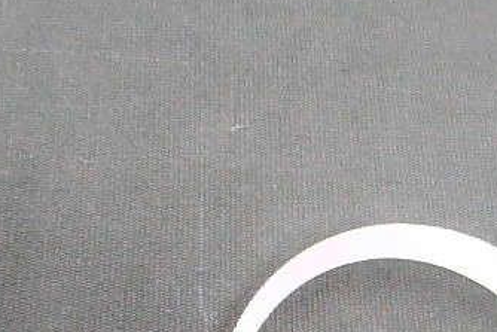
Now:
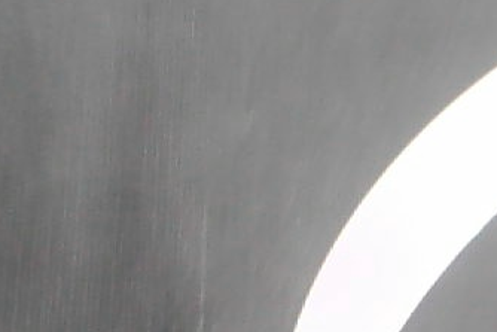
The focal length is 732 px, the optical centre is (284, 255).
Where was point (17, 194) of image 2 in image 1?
[44, 190]
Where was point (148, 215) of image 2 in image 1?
[154, 204]
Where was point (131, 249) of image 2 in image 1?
[140, 231]
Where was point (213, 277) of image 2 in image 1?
[210, 253]
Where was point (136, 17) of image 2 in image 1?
[141, 49]
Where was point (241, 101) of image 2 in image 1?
[230, 113]
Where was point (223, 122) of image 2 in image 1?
[216, 130]
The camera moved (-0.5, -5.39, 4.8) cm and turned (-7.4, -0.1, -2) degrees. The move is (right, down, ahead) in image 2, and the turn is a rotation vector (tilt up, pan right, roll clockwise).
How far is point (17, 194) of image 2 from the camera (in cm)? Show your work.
Same point in image 1: (44, 190)
Lens distortion: small
Without the rotation = (44, 190) rotated by (7.4, 0.1, 2) degrees = (45, 85)
Disparity in y = 85 - 194 = -109 px
Pixels from centre = 85 - 255 = -170 px
Depth = (focal length * move down - pixels from centre * move ahead) / disparity = (732 * (-5.39) - (-170) * 4.8) / (-109) = (-3945.48 - (-816)) / (-109) = -3129.48 / (-109) = 28.7 cm
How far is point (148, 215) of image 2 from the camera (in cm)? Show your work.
Same point in image 1: (154, 204)
Lens distortion: small
Without the rotation = (154, 204) rotated by (7.4, 0.1, 2) degrees = (157, 103)
Disparity in y = 103 - 215 = -112 px
Pixels from centre = 103 - 255 = -152 px
Depth = (focal length * move down - pixels from centre * move ahead) / disparity = (732 * (-5.39) - (-152) * 4.8) / (-112) = (-3945.48 - (-729.6)) / (-112) = -3215.88 / (-112) = 28.7 cm
